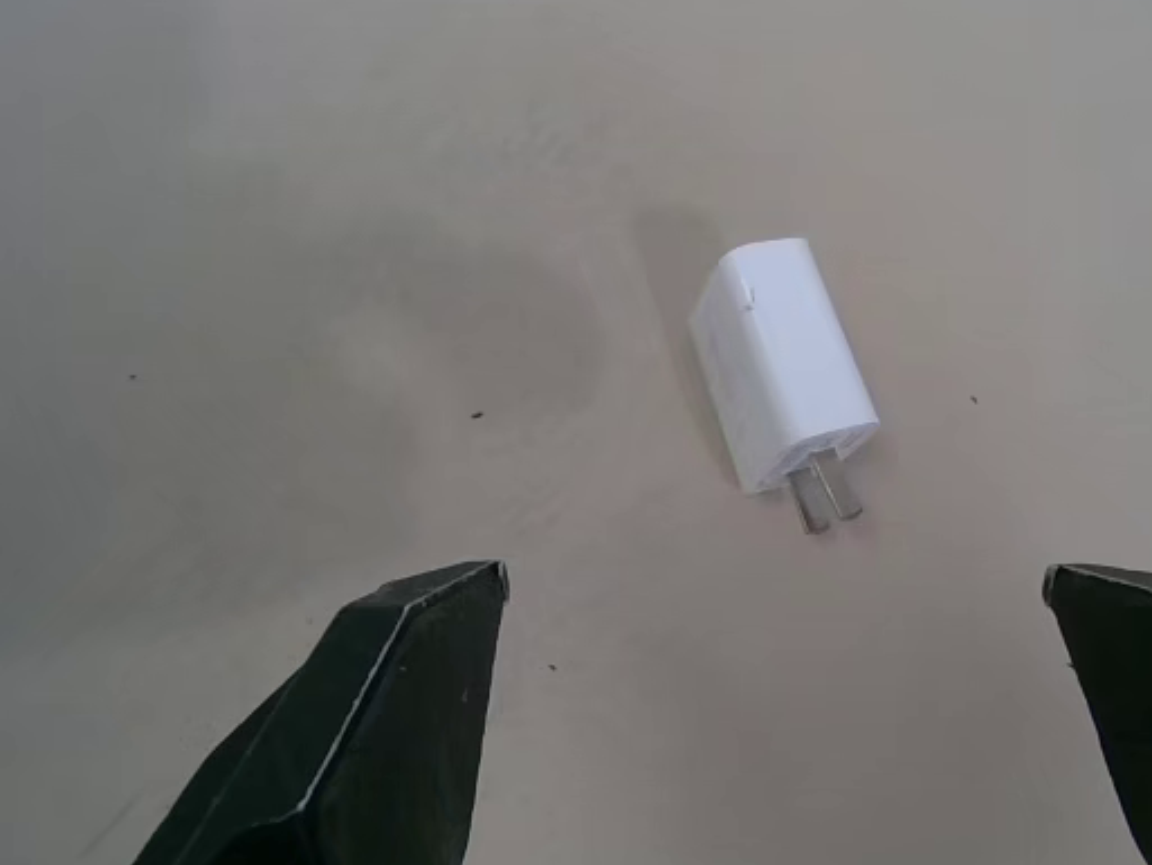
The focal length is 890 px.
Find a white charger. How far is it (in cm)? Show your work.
Pixel: (775, 358)
Edges: (739, 247), (828, 507)
Size in pixels = √((828 − 739)² + (507 − 247)²) = 275 px
Real size ≈ 6.7 cm
Distance from the camera = focal length × real size ÷ size in pixels = 890 × 6.7 ÷ 275 = 21.7 cm
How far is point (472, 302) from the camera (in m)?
0.21
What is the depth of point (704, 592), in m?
0.21
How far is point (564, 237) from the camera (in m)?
0.23
